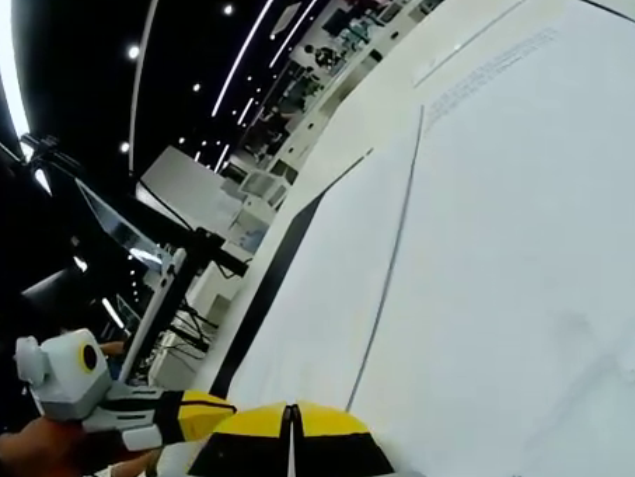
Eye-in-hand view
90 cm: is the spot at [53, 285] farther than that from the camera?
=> Yes
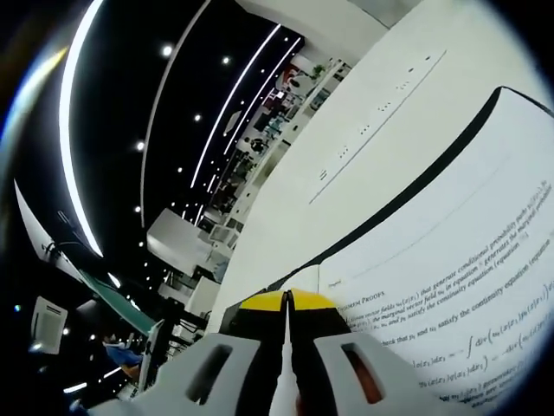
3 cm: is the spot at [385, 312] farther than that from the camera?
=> Yes
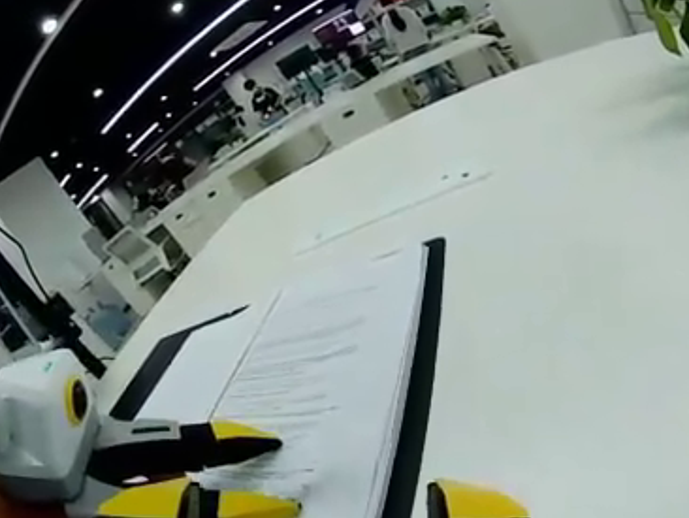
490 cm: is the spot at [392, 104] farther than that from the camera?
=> No
